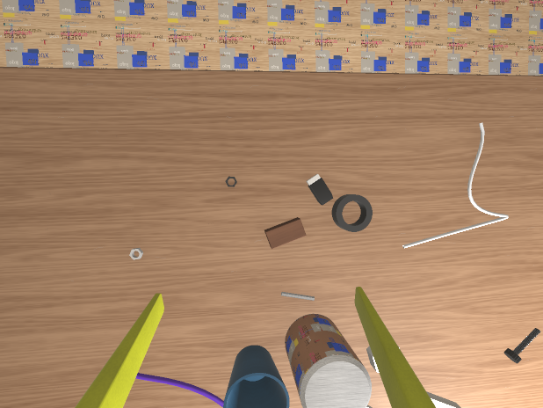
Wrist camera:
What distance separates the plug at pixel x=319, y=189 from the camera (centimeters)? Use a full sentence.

From the lens, the plug at pixel x=319, y=189 is about 39.3 cm away.

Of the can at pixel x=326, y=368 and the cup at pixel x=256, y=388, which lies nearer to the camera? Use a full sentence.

Comparing the can at pixel x=326, y=368 with the cup at pixel x=256, y=388, the nearer to the camera is the can.

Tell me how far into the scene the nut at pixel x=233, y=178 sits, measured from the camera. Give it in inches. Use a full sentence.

Relative to the camera, the nut at pixel x=233, y=178 sits at a depth of 15.3 in.

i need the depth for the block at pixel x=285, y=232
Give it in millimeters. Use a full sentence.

From the viewpoint of this photo, the block at pixel x=285, y=232 is 382 mm away.

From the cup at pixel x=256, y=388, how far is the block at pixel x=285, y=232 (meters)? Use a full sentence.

The estimated distance from the block at pixel x=285, y=232 to the cup at pixel x=256, y=388 is 0.202 m.

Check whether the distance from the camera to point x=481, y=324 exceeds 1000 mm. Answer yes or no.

No.

